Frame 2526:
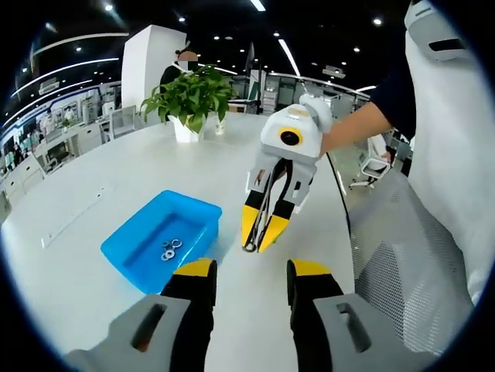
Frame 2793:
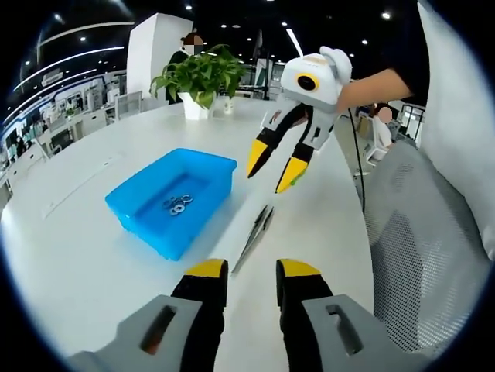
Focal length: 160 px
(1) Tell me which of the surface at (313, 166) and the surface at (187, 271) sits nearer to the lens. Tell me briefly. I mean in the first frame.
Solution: The surface at (187, 271).
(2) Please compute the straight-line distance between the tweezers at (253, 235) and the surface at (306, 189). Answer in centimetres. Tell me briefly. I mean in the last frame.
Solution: My estimate is 15.1cm.
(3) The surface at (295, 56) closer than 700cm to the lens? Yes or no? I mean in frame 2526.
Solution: yes
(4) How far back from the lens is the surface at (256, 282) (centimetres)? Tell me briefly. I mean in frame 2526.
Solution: About 19.9cm from the camera.
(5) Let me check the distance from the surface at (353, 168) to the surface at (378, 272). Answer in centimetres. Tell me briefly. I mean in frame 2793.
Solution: My estimate is 267.3cm.
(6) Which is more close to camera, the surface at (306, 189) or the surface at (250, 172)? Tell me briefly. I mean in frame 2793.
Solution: The surface at (250, 172) is nearer.
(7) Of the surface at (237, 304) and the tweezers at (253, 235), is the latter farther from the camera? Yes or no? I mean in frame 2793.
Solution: yes
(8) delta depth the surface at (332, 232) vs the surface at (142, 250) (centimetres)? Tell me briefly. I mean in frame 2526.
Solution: The gap is 7.8cm.
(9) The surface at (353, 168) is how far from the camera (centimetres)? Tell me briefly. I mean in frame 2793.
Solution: The depth is 231.9cm.
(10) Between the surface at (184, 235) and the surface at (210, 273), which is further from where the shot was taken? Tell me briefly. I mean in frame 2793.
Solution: The surface at (184, 235) is farther.
